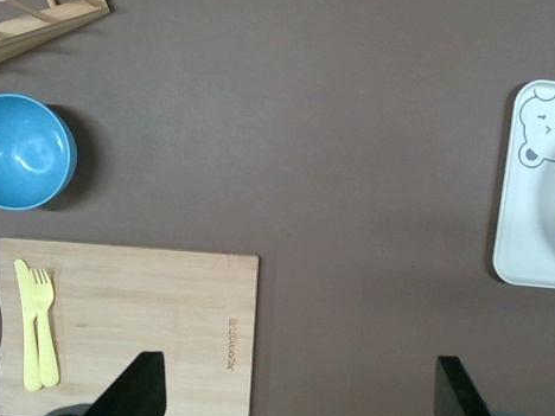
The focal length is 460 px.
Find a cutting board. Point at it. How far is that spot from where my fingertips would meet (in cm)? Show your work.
Where the fingertips would meet: at (300, 381), depth ≈ 16.4 cm
Cutting board: at (127, 300), depth ≈ 59.1 cm
Ahead = object depth - fingertip depth = 59.1 - 16.4 = 42.7 cm
Right of the fingertips ≈ -25.1 cm
Down from the fingertips ≈ 5.8 cm
Straight-line distance = sqrt(ahead^2 + right^2 + down^2) = sqrt(42.7^2 + (-25.1)^2 + 5.8^2) = 49.9 cm
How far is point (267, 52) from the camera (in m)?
0.581
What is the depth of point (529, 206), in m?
0.602
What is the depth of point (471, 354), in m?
0.621
